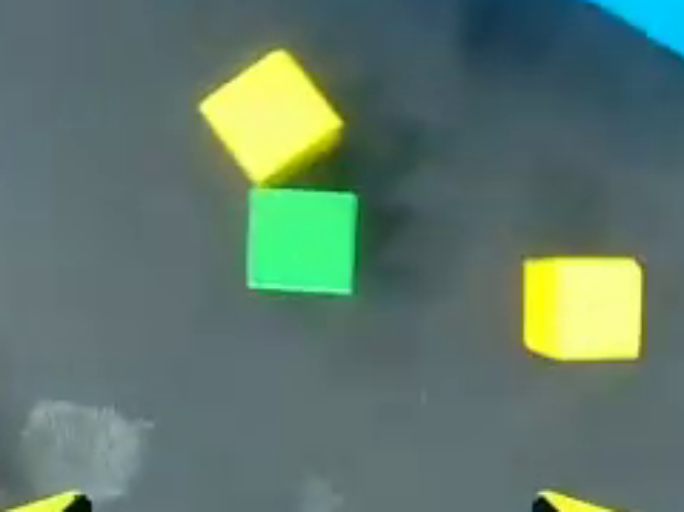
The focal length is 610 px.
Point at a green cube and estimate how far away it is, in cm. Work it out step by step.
Position in the image: (299, 233)
Edges: (247, 238), (353, 243)
Size in the image = sqrt((353 - 247)^2 + (243 - 238)^2) = 106 px
Physical size ≈ 3.0 cm
Distance = focal length * physical size / size in the image = 610 * 3.0 / 106 = 17.3 cm
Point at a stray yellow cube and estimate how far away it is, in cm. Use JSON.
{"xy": [585, 304], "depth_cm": 16.9}
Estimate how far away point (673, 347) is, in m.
0.199
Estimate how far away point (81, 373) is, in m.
0.198
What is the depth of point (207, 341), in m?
0.198
